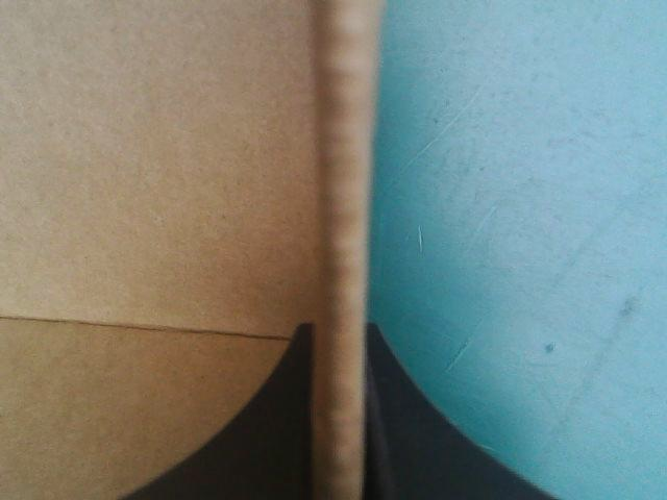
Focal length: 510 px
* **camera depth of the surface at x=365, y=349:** 0.104 m
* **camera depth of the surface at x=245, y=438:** 0.074 m
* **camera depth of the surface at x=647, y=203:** 0.231 m
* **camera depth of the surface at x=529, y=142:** 0.240 m
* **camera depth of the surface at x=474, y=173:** 0.244 m
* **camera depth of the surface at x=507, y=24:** 0.242 m
